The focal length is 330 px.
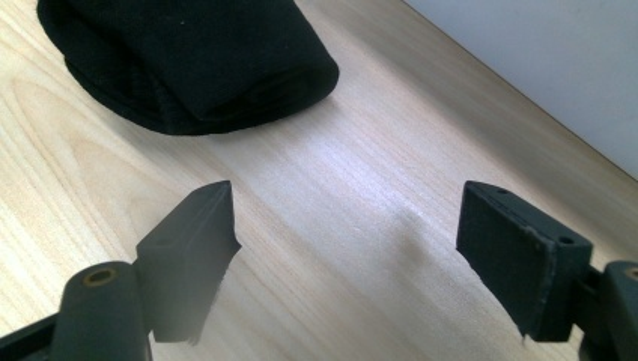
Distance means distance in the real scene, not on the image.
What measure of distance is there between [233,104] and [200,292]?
0.07 m

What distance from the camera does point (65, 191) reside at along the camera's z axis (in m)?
0.13

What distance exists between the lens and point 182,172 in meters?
0.14

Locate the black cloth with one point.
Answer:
[188, 63]

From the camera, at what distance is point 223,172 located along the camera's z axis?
135 mm

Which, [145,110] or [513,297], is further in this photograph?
[145,110]

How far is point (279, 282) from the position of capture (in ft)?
0.41

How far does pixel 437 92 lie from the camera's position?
14.2 cm

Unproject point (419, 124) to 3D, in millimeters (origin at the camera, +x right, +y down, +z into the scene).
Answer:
(43, -24, 139)

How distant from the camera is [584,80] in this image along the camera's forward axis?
0.374ft

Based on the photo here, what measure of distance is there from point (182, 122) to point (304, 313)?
8.4 centimetres

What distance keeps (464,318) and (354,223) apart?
0.176ft

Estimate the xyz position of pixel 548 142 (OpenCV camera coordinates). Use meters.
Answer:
(0.097, -0.016, 0.137)

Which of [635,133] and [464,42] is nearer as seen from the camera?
[635,133]

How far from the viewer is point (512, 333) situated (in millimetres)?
120

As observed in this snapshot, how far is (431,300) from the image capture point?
123mm

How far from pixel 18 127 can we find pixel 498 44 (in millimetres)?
203

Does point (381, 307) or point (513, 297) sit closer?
point (513, 297)
